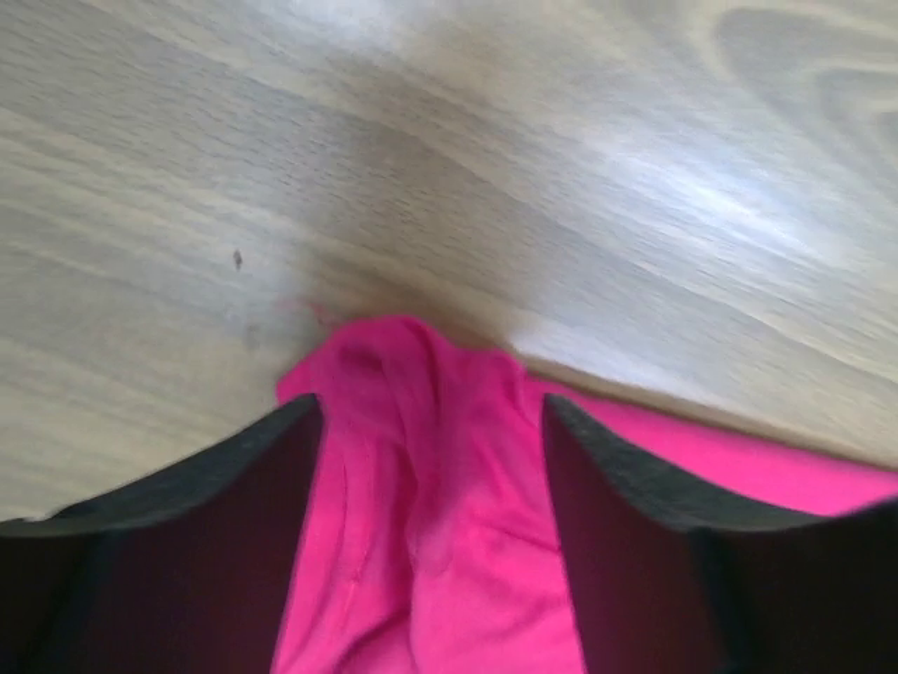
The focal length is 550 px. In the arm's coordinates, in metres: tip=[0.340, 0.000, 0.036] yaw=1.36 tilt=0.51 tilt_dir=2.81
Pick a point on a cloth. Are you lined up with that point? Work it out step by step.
Cloth: at (428, 569)
Going straight down, the gripper lands at: (429, 369)
Error right in the image ≈ -0.003 m
Error up in the image ≈ -0.074 m
Image right, in the arm's axes = (cos(yaw), sin(yaw)) = (cos(1.36), sin(1.36)) = (0.209, 0.978)
Image up, in the arm's axes = (-sin(yaw), cos(yaw)) = (-0.978, 0.209)
Move = error right × image right + error up × image up = -0.003 × (0.209, 0.978) + (-0.074) × (-0.978, 0.209) = (0.072, -0.018) m
Target = tip + move = (0.340, 0.000) + (0.072, -0.018) = (0.412, -0.018) m
Distance to move = √(0.072² + (-0.018)²) = 0.074 m
Lined up (within 0.02 m)? 0.074 ≥ 0.02, so no
